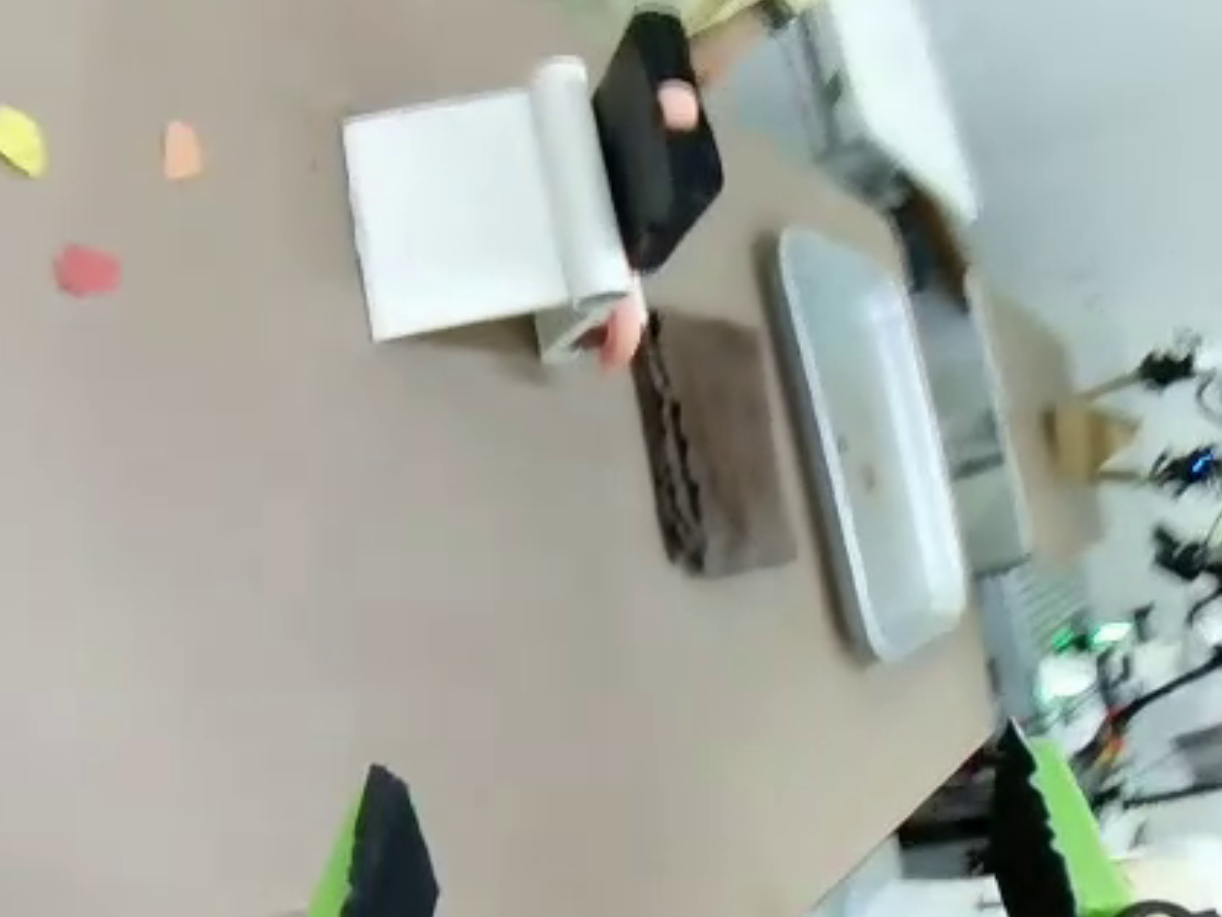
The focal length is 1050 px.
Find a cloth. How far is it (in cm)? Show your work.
Pixel: (702, 400)
Edge pixels: (691, 319), (732, 572)
Apparent size = sqrt((732 - 691)^2 + (572 - 319)^2) = 256 px
Physical size: about 16.6 cm
Distance = focal length * physical size / apparent size = 1050 * 16.6 / 256 = 68.1 cm
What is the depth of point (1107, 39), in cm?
368.3
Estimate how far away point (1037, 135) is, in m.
4.325
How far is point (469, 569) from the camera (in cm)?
45.3
